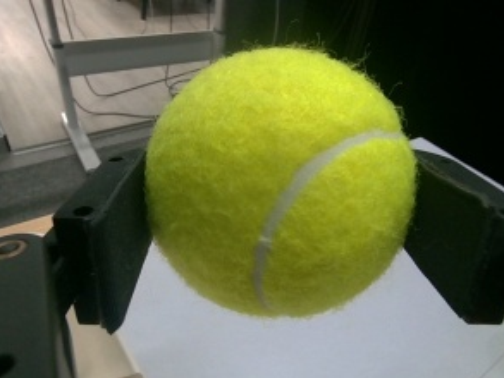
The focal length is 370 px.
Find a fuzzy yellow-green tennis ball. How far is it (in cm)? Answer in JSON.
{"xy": [279, 170], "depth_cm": 7.8}
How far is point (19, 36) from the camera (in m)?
2.61
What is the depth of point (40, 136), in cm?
169.1
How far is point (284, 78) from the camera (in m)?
0.08
